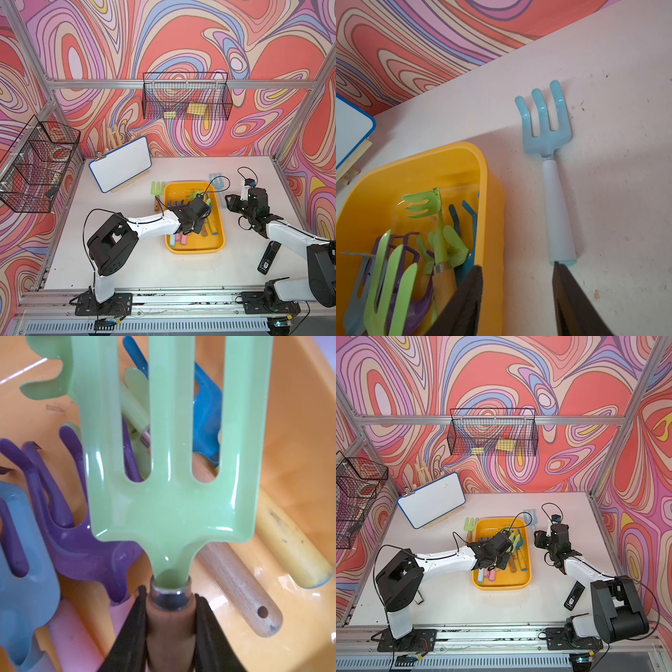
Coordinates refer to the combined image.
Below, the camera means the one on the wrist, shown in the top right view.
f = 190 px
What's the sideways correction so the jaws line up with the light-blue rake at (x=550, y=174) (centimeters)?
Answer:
Just about 3.1 cm to the right.
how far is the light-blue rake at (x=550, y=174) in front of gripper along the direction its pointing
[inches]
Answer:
4.9 in.
